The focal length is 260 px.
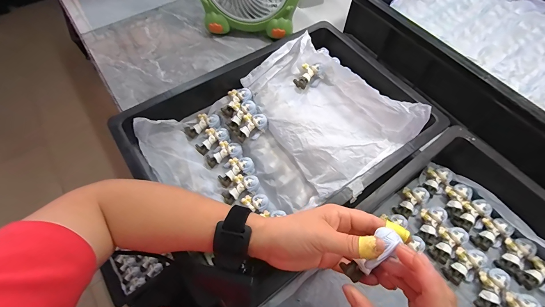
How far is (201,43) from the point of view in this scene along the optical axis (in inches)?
26.58

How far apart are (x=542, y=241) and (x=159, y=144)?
608 millimetres

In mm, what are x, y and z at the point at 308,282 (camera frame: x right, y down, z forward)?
(53, 186, 378)

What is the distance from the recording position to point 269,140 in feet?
1.51

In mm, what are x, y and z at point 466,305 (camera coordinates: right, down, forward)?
(275, 215, 371)

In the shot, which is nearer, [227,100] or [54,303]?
[54,303]

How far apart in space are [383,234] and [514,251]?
30.5 centimetres

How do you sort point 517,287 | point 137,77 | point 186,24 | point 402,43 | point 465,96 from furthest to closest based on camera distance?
point 186,24, point 137,77, point 402,43, point 465,96, point 517,287

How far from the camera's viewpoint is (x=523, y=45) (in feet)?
1.84

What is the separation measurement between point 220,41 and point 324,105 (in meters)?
0.37

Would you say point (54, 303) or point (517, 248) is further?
point (517, 248)

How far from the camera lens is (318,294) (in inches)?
14.66

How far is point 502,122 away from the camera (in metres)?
0.44

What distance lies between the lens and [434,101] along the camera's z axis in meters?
0.54

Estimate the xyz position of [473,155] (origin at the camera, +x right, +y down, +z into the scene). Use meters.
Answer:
(0.367, 0.003, 0.477)

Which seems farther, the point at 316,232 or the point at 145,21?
the point at 145,21

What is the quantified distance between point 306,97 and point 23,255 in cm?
40.9

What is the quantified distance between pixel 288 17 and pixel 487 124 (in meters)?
0.46

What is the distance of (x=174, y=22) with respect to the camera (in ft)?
2.43

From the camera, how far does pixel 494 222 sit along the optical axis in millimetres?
415

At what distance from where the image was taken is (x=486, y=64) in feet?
1.73

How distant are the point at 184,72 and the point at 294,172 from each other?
1.233ft

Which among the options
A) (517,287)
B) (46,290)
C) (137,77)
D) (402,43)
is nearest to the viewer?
(46,290)
